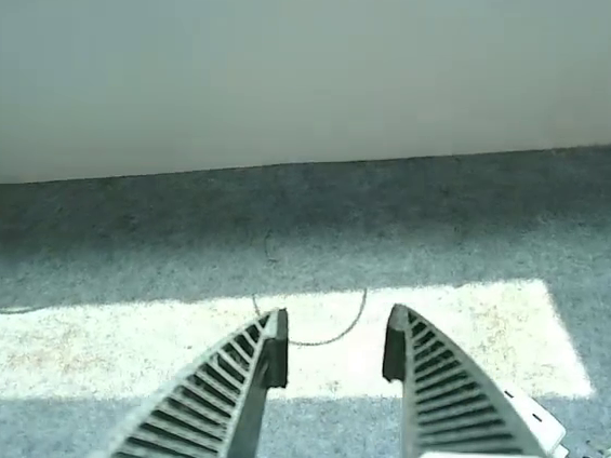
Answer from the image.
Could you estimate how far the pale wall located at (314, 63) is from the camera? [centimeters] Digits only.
38.7
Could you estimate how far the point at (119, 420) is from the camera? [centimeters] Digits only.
36.2
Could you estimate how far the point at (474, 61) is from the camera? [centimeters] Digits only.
38.3
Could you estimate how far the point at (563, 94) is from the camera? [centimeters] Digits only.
40.9
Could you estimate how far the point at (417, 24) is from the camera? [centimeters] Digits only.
35.8
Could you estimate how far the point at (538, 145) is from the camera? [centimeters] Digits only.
45.7
